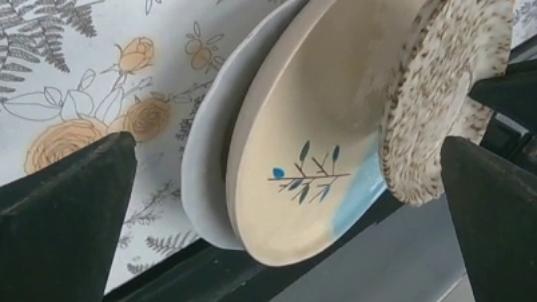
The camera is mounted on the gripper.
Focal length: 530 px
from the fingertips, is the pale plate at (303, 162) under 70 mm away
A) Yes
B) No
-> B
